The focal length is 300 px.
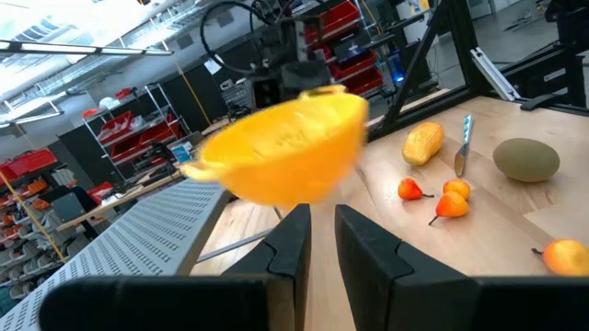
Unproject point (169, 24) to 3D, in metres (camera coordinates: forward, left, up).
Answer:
(4.397, 1.893, 2.145)

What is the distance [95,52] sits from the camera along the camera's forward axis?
390.1cm

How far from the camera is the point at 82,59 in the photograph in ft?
14.358

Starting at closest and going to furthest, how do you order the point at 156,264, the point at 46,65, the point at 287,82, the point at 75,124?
the point at 156,264
the point at 287,82
the point at 46,65
the point at 75,124

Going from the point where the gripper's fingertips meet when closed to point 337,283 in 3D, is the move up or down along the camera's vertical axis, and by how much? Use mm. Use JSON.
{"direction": "down", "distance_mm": 119}

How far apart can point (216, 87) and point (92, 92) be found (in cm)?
187.7

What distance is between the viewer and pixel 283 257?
0.066 m

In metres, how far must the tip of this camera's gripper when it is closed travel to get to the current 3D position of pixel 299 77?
0.295

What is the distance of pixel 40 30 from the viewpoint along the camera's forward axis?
356.0cm

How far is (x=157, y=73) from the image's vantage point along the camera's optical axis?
460.9cm

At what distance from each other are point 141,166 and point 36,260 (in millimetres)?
2457

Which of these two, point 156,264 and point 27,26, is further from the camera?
point 27,26

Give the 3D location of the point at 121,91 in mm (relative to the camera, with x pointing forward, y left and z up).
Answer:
(4592, 2735, 1196)

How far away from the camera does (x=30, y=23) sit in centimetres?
347.2

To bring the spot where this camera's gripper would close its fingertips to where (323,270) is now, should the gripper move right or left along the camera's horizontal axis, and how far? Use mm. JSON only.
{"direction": "right", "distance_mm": 24}

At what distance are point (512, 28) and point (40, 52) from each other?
21.601ft

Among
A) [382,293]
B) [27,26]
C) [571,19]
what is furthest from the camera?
[27,26]

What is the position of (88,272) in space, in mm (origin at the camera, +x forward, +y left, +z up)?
(311, 220, -110)

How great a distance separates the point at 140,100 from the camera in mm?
4686

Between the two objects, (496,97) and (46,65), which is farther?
(46,65)

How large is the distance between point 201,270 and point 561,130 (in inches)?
24.70

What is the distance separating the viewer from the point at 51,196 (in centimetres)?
242.0

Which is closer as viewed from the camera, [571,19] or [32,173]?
[571,19]

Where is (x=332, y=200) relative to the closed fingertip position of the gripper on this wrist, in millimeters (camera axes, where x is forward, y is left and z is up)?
(447, -56, -42)

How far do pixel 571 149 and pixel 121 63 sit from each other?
17.530ft

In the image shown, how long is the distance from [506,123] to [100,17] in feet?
16.193

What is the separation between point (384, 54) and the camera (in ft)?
13.585
